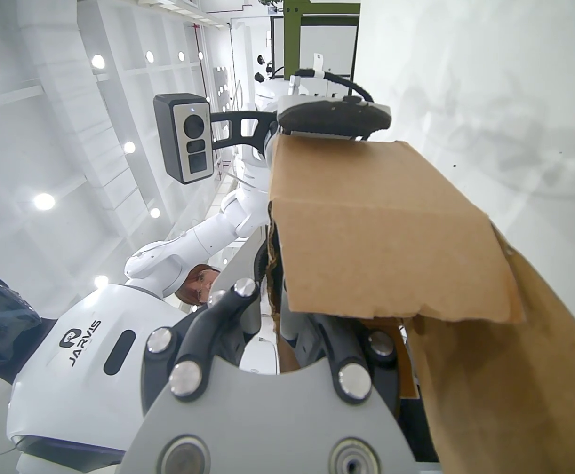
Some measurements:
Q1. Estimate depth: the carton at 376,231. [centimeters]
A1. 7.0

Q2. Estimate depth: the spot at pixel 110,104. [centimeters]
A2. 358.2

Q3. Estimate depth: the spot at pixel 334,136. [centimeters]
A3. 12.3

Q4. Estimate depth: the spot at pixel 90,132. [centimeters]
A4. 325.7

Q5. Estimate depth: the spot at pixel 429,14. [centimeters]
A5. 21.4

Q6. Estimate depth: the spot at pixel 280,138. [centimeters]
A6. 12.2

